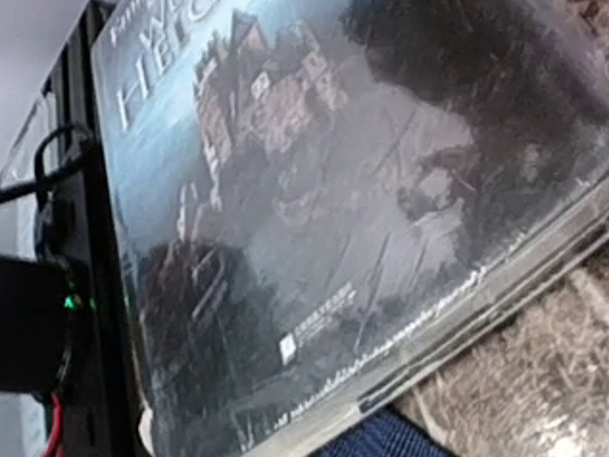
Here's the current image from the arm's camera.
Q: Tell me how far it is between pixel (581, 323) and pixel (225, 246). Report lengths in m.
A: Close to 0.094 m.
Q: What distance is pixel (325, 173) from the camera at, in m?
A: 0.152 m or so.
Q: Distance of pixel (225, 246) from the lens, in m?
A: It's roughly 0.175 m from the lens.
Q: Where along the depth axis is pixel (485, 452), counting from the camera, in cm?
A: The depth is 12.7 cm.
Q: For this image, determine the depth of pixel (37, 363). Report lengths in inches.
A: 10.0 in or so.
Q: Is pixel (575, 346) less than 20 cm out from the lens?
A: Yes
